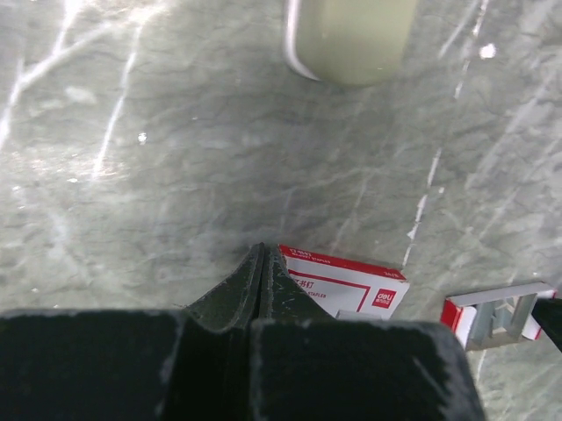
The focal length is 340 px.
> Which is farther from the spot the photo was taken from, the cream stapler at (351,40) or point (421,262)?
point (421,262)
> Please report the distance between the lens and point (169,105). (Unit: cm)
approximately 12.2 cm
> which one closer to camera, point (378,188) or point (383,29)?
point (383,29)
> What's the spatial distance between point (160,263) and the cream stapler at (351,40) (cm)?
approximately 11.0 cm
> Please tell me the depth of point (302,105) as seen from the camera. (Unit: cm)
approximately 13.2 cm
